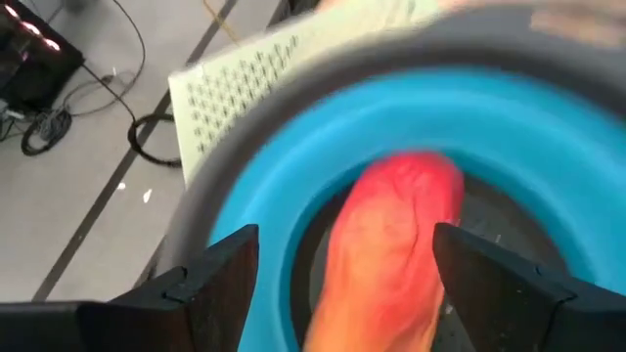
[INFO] depth reading for point (x=183, y=45): 194 cm
[INFO] point (x=128, y=84) distance to camera: 191 cm
[INFO] estimated 3D distance, the longer red-orange fruit at (x=390, y=254) to point (x=108, y=115): 215 cm
[INFO] farther from camera (point (x=213, y=333) vs the longer red-orange fruit at (x=390, y=254)): the longer red-orange fruit at (x=390, y=254)
[INFO] depth reading for point (x=73, y=235): 154 cm
